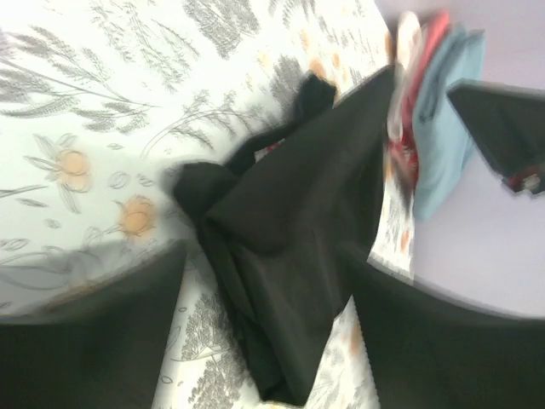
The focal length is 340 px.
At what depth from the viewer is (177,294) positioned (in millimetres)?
125

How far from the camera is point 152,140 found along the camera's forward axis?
0.552 feet

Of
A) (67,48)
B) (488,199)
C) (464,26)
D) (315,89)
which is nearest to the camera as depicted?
(67,48)

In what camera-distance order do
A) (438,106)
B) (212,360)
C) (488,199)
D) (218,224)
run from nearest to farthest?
(218,224), (212,360), (438,106), (488,199)

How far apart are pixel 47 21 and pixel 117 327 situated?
124 millimetres

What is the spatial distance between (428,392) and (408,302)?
0.064 feet

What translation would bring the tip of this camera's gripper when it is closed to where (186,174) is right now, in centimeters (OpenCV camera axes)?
(-4.2, -3.6, 3.4)

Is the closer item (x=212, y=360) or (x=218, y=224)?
(x=218, y=224)

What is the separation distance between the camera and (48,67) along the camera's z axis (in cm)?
12.8

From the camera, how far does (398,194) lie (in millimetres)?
606

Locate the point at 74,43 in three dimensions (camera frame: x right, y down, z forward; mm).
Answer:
(-79, -67, 136)

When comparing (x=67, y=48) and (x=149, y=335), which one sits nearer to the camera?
(x=149, y=335)

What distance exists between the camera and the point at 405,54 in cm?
53.2

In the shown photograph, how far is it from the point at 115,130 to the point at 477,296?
0.770 metres

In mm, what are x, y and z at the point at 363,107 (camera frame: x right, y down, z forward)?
(65, -67, 223)

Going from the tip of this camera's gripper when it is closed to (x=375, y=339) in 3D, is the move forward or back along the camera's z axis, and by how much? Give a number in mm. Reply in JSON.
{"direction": "back", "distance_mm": 56}

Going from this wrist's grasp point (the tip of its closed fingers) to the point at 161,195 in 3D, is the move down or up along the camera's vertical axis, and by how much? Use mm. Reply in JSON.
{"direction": "up", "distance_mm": 24}

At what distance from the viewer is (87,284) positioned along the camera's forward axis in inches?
5.59

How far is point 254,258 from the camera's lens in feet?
0.646

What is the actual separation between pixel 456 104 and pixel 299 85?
127 millimetres

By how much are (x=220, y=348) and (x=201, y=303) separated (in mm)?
37

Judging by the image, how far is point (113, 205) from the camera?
5.97 inches

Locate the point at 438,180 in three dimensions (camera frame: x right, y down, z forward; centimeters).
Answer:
(29.1, -4.6, 55.7)

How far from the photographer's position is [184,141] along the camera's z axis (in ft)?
0.611

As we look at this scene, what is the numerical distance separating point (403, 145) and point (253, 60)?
355 millimetres

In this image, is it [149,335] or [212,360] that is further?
[212,360]

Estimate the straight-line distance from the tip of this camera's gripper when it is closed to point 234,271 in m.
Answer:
0.053
